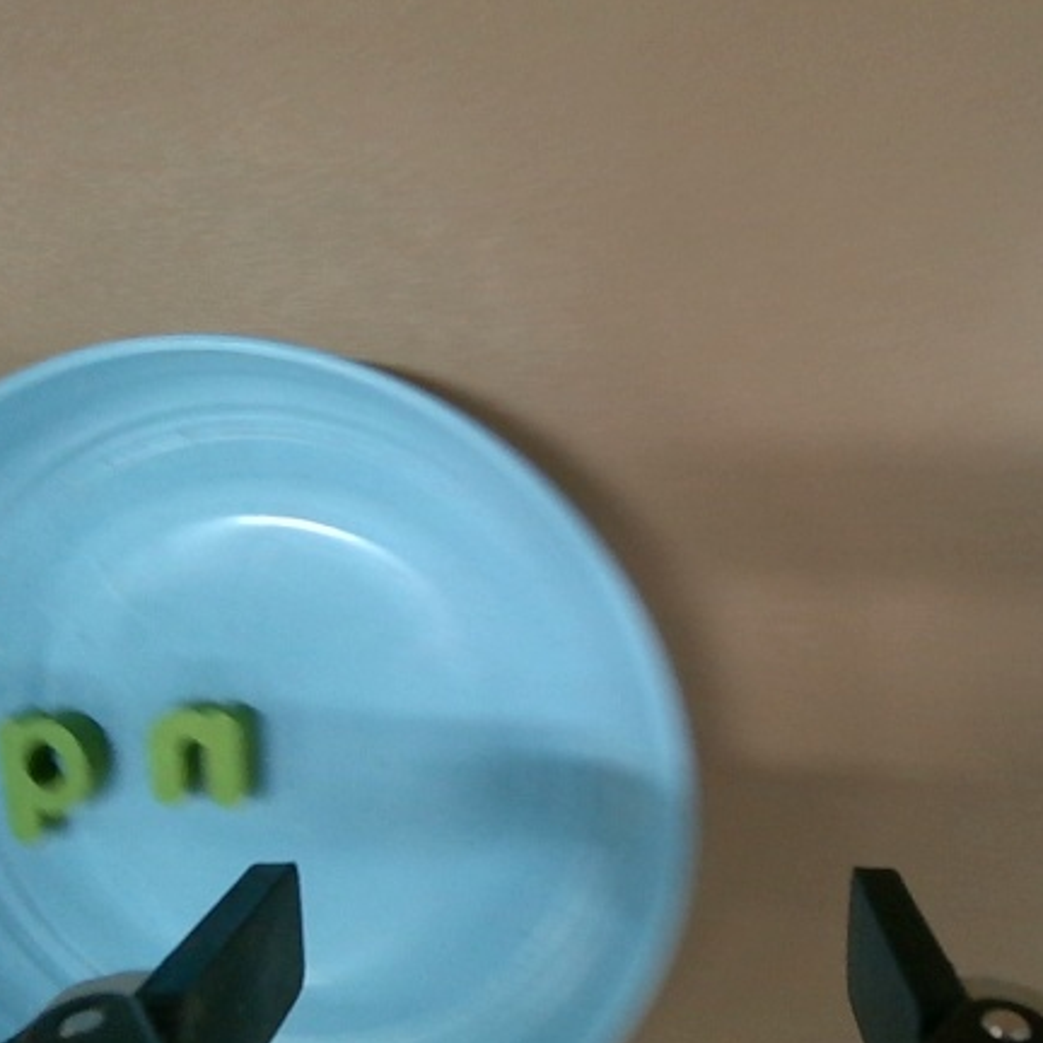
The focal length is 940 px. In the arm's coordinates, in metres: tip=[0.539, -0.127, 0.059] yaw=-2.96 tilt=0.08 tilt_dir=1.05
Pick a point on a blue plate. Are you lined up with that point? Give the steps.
Blue plate: at (155, 525)
Where the gripper would land: (599, 804)
Gap right in the image ≈ -0.102 m
Gap up in the image ≈ 0.065 m
Image right, in the arm's axes = (cos(yaw), sin(yaw)) = (cos(-2.96), sin(-2.96)) = (-0.984, -0.181)
Image up, in the arm's axes = (-sin(yaw), cos(yaw)) = (0.181, -0.984)
Move = gap right × image right + gap up × image up = -0.102 × (-0.984, -0.181) + 0.065 × (0.181, -0.984) = (0.112, -0.045) m
Target = tip + move = (0.539, -0.127) + (0.112, -0.045) = (0.651, -0.172) m
Distance to move = √(0.112² + (-0.045)²) = 0.121 m
Lined up (within 0.02 m)? 0.121 ≥ 0.02, so no
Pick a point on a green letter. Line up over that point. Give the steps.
Green letter: at (54, 754)
Where the gripper would land: (599, 804)
Gap right in the image ≈ -0.135 m
Gap up in the image ≈ 0.008 m
Image right, in the arm's axes = (cos(yaw), sin(yaw)) = (cos(-2.96), sin(-2.96)) = (-0.984, -0.181)
Image up, in the arm's axes = (-sin(yaw), cos(yaw)) = (0.181, -0.984)
Move = gap right × image right + gap up × image up = -0.135 × (-0.984, -0.181) + 0.008 × (0.181, -0.984) = (0.134, 0.017) m
Target = tip + move = (0.539, -0.127) + (0.134, 0.017) = (0.673, -0.110) m
Distance to move = √(0.134² + 0.017²) = 0.135 m
Lined up to begin with (within 0.02 m)? 0.135 ≥ 0.02, so no
